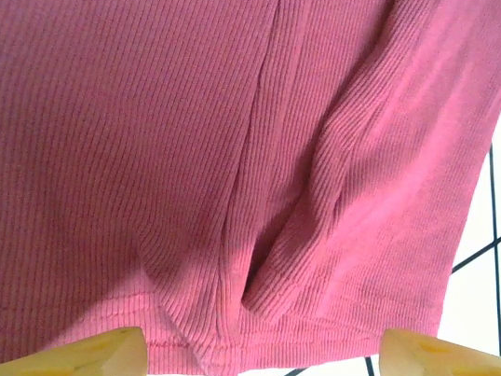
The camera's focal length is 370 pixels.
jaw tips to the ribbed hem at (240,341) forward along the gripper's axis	3.1 centimeters
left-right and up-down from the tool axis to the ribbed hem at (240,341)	Left 0.8 centimeters, down 3.0 centimeters
